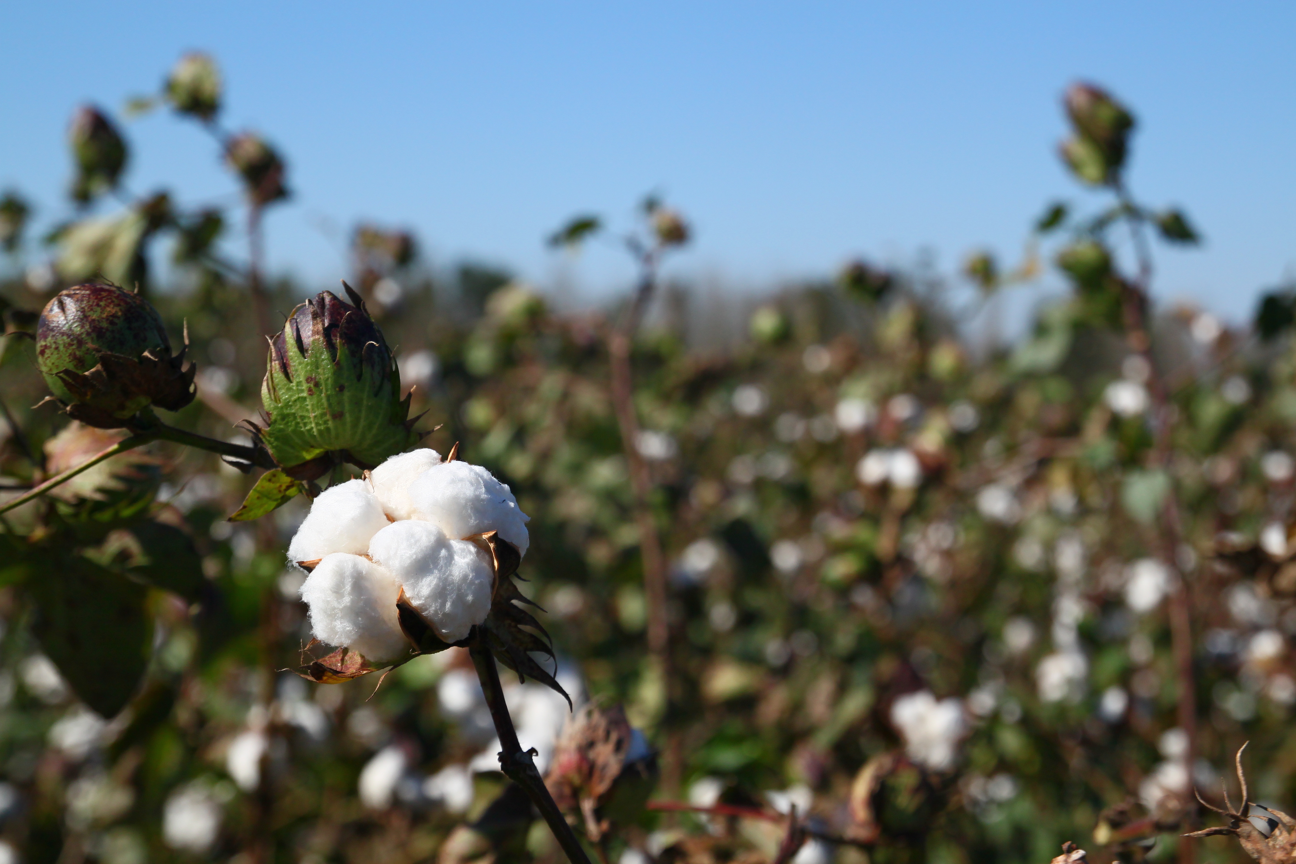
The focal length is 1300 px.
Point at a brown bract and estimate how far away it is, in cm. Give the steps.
Pixel: (588, 763)
Edges: (585, 832), (602, 709)
Apparent span = sqrt((602 - 585)^2 + (832 - 709)^2) = 124 px
True span: about 3.9 cm
Depth = focal length * true span / apparent span = 1300 * 3.9 / 124 = 40.9 cm
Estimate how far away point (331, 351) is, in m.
0.315
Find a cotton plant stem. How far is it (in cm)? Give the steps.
Pixel: (643, 499)
Edges: (643, 254), (670, 790)
Apparent span = sqrt((670 - 643)^2 + (790 - 254)^2) = 537 px
True span: about 36.7 cm
Depth = focal length * true span / apparent span = 1300 * 36.7 / 537 = 88.8 cm
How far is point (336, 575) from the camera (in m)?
0.285
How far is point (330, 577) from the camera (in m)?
0.285
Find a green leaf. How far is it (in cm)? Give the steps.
Pixel: (92, 630)
Edges: (61, 556), (123, 706)
Apparent span = sqrt((123 - 61)^2 + (706 - 556)^2) = 162 px
True span: about 5.6 cm
Depth = focal length * true span / apparent span = 1300 * 5.6 / 162 = 44.9 cm
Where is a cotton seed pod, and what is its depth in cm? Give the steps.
Pixel: (332, 391)
Edges: (328, 292), (333, 464)
Apparent span = sqrt((333 - 328)^2 + (464 - 292)^2) = 172 px
True span: about 4.2 cm
Depth = focal length * true span / apparent span = 1300 * 4.2 / 172 = 31.7 cm
